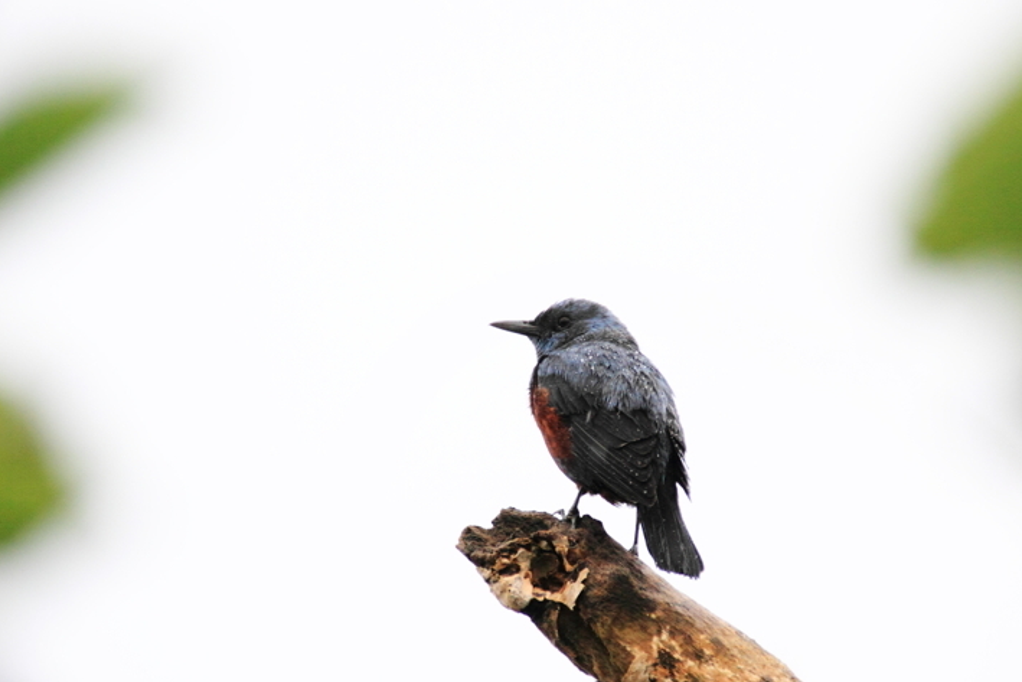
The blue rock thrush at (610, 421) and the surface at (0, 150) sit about 18.8 in from each other.
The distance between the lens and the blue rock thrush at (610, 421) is 38.5 in.
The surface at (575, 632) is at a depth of 32.2 in.
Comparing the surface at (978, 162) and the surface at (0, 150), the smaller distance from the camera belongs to the surface at (978, 162).
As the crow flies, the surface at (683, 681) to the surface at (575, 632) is 2.2 in.
